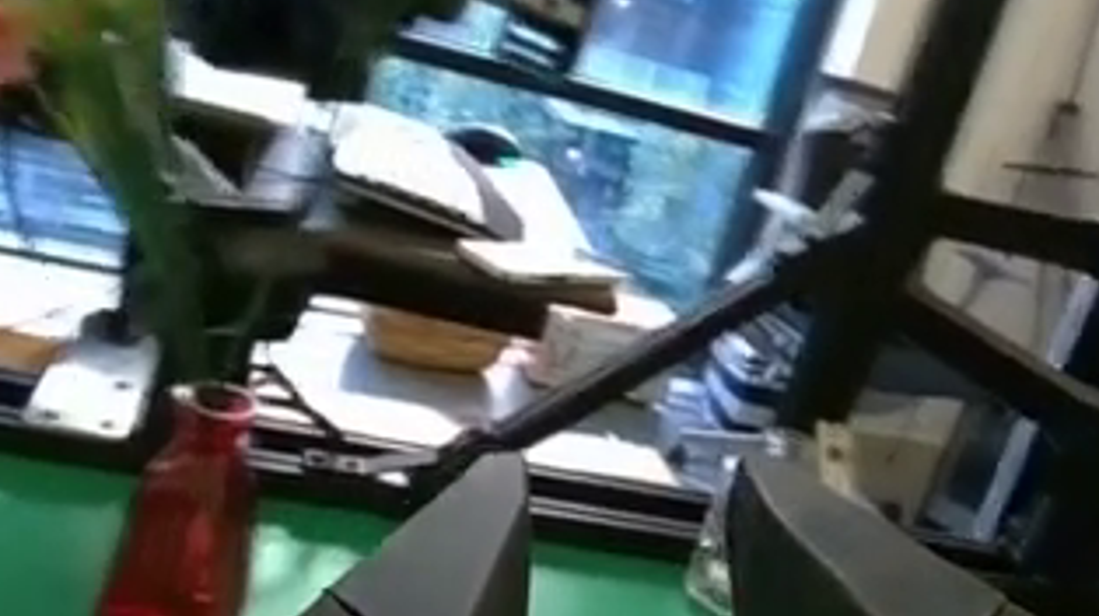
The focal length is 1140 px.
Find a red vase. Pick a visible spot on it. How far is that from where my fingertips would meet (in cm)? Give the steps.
Where the fingertips would meet: at (637, 503), depth ~ 11.0 cm
Red vase: at (176, 589), depth ~ 48.3 cm
Forward = object depth - fingertip depth = 48.3 - 11.0 = 37.3 cm
Right of the fingertips ~ -16.2 cm
Down from the fingertips ~ 10.3 cm
Total distance = sqrt(forward**2 + right**2 + down**2) = sqrt(37.3**2 + (-16.2)**2 + 10.3**2) = 42.0 cm
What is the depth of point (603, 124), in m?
3.636
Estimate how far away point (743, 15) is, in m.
3.585
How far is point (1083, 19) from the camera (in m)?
3.314
